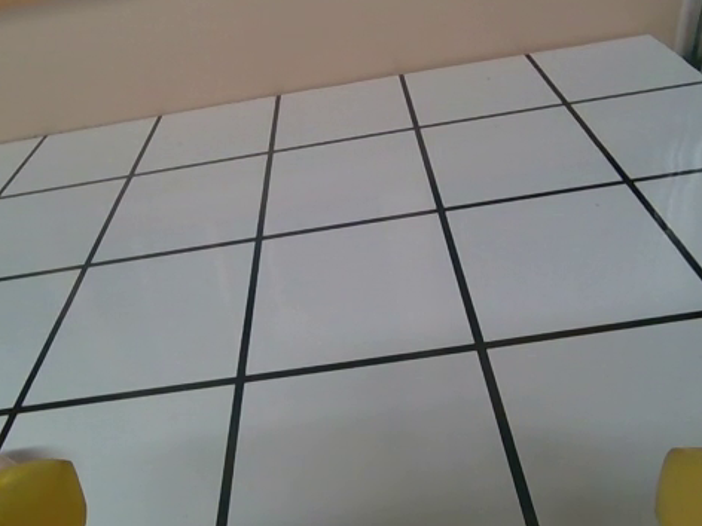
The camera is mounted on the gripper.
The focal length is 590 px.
(1) What depth would a depth sensor at the camera report for the spot at 60,127? (in meters) Number only.
Solution: 0.49
(2) What depth would a depth sensor at the camera report for the spot at 585,167? (in meters) Number only.
Solution: 0.33
(3) What depth would a depth sensor at the camera report for the spot at 701,391? (in meters) Number only.
Solution: 0.21
(4) What depth would a depth sensor at the camera report for the spot at 503,358? (in meters) Number only.
Solution: 0.23
